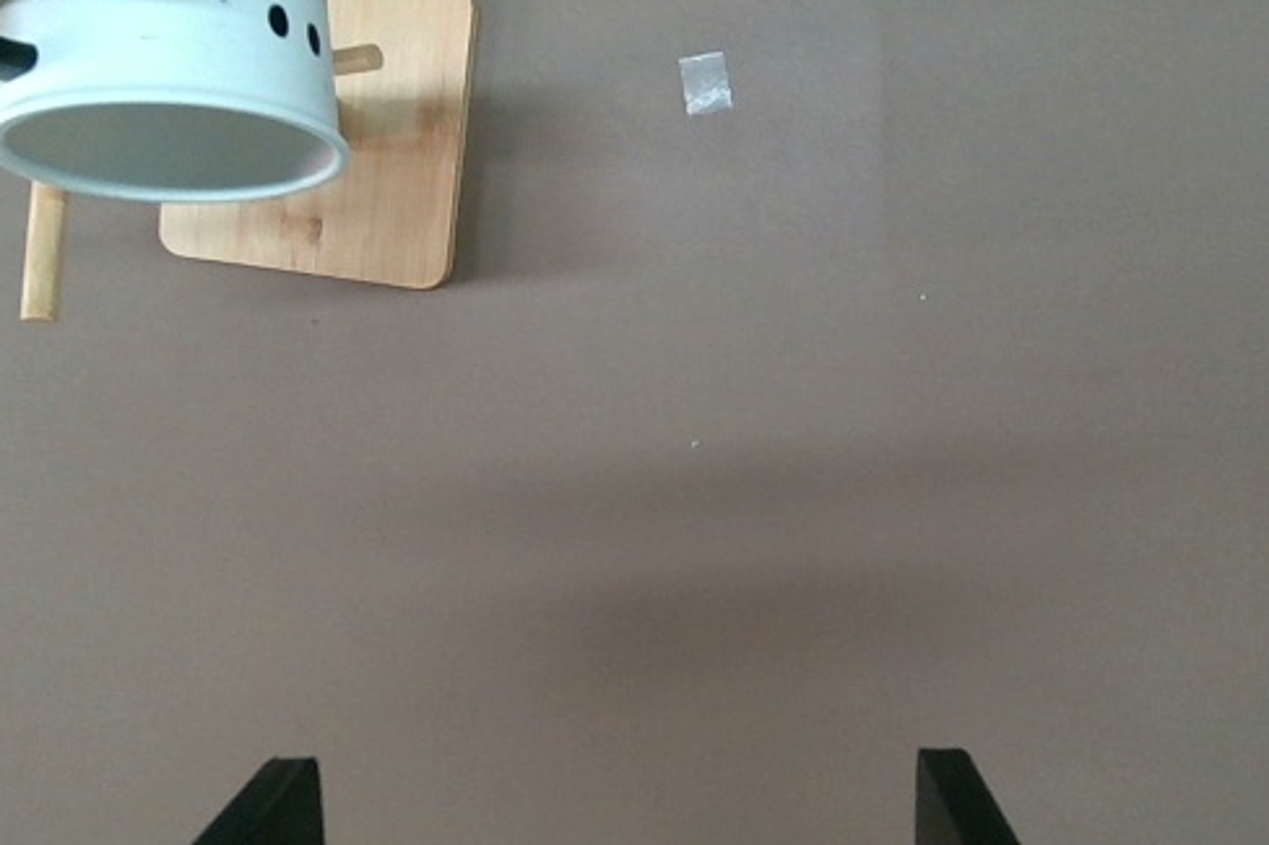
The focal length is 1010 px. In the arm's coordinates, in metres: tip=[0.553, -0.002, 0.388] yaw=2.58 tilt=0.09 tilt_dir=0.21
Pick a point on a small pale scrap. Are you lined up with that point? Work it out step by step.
Small pale scrap: at (703, 84)
Going straight down, the gripper lands at: (718, 400)
Gap right in the picture ≈ -0.006 m
Gap up in the picture ≈ 0.169 m
Picture right, in the arm's axes = (cos(yaw), sin(yaw)) = (cos(2.58), sin(2.58)) = (-0.846, 0.533)
Picture up, in the arm's axes = (-sin(yaw), cos(yaw)) = (-0.533, -0.846)
Move = gap right * picture right + gap up * picture up = -0.006 * (-0.846, 0.533) + 0.169 * (-0.533, -0.846) = (-0.085, -0.146) m
Target = tip + move = (0.553, -0.002) + (-0.085, -0.146) = (0.468, -0.148) m
Distance to move = sqrt((-0.085)^2 + (-0.146)^2) = 0.169 m
Lined up (within 0.02 m)? 0.169 >= 0.02, so no
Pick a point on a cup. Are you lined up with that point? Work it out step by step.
Cup: at (165, 9)
Going straight down, the gripper lands at: (718, 400)
Gap right in the picture ≈ -0.130 m
Gap up in the picture ≈ 0.149 m
Picture right, in the arm's axes = (cos(yaw), sin(yaw)) = (cos(2.58), sin(2.58)) = (-0.846, 0.533)
Picture up, in the arm's axes = (-sin(yaw), cos(yaw)) = (-0.533, -0.846)
Move = gap right * picture right + gap up * picture up = -0.130 * (-0.846, 0.533) + 0.149 * (-0.533, -0.846) = (0.031, -0.195) m
Target = tip + move = (0.553, -0.002) + (0.031, -0.195) = (0.584, -0.197) m
Distance to move = sqrt(0.031^2 + (-0.195)^2) = 0.197 m
Lined up (within 0.02 m)? 0.197 >= 0.02, so no
